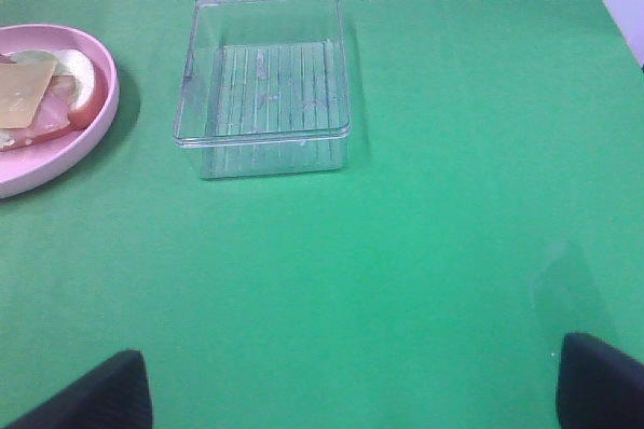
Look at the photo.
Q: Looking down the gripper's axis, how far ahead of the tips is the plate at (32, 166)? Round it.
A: 33 centimeters
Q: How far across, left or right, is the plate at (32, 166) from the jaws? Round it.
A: left: 24 centimeters
